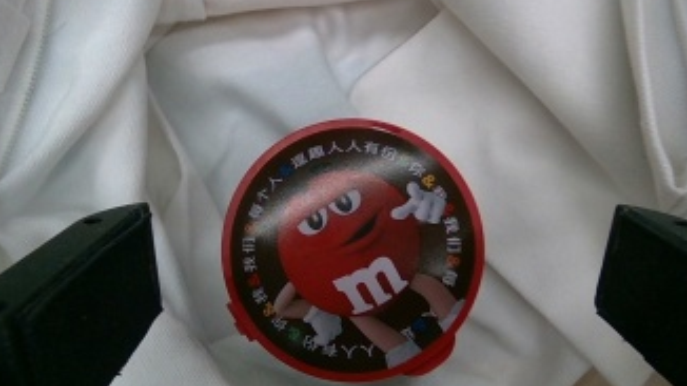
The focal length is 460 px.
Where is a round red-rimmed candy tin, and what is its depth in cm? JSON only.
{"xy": [355, 237], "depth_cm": 10.9}
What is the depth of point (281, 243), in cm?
11.0
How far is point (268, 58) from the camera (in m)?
0.19
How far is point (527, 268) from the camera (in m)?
0.17
